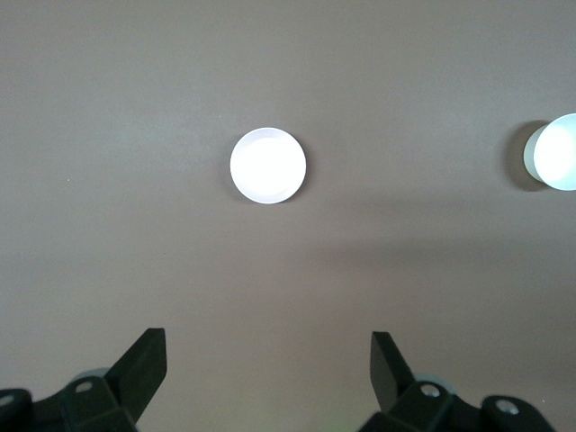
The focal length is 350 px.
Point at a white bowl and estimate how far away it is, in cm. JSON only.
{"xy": [556, 153], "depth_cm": 56.8}
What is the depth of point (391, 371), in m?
0.119
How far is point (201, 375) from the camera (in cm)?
65.9
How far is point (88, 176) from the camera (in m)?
0.604
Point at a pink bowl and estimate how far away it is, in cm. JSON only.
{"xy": [267, 166], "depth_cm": 58.6}
